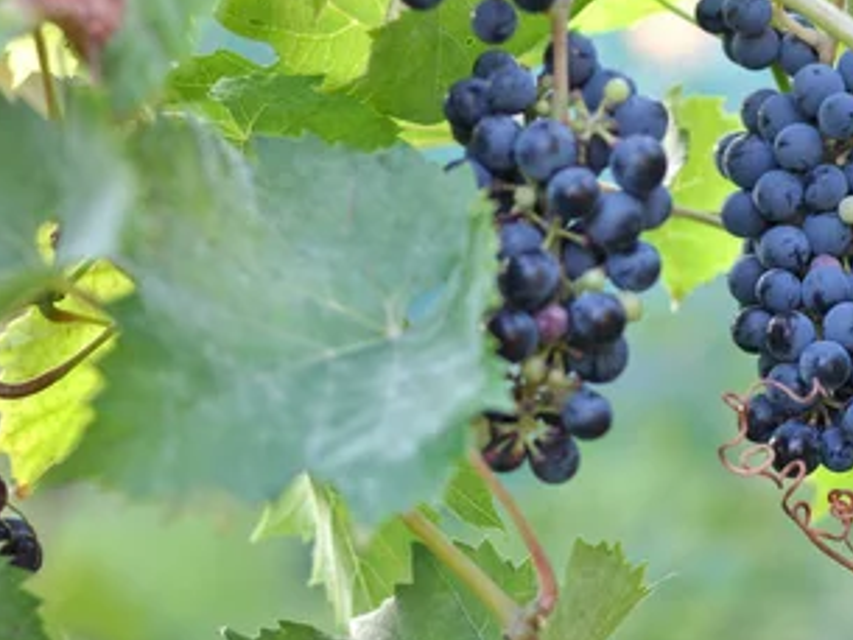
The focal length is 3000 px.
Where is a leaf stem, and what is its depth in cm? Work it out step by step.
Position in the image: (527, 540)
Edge pixels: (476, 454), (552, 610)
Span in the image = √((552 - 476)² + (610 - 454)²) = 174 px
Actual span ≈ 4.5 cm
Depth = focal length × actual span / span in the image = 3000 × 4.5 / 174 = 77.6 cm
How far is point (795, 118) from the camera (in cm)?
80.8
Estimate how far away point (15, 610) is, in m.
0.741
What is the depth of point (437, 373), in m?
0.668
